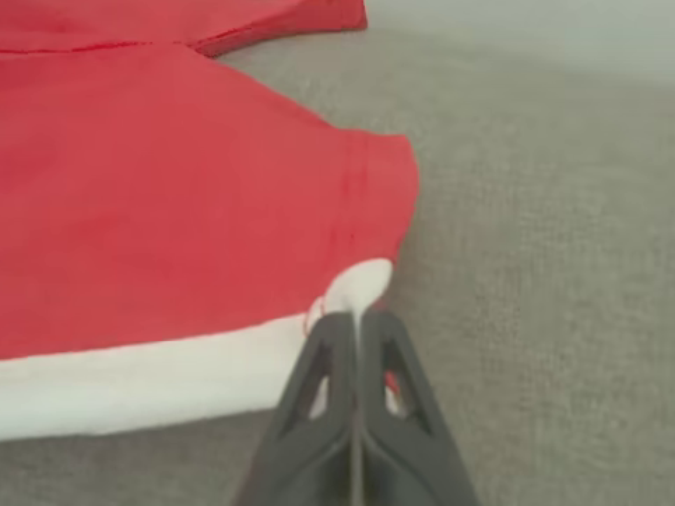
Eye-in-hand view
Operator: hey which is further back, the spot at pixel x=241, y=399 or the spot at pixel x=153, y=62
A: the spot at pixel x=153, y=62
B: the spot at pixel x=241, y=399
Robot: A
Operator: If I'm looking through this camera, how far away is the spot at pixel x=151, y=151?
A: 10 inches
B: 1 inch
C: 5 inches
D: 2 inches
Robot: A
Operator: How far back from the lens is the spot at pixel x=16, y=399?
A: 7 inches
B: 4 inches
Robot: A
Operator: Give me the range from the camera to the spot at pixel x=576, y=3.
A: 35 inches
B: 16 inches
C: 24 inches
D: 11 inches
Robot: B
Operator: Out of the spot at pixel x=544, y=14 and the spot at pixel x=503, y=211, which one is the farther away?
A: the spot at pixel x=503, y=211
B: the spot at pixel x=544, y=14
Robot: B
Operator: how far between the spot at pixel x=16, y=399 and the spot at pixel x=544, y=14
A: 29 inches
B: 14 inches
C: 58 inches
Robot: B
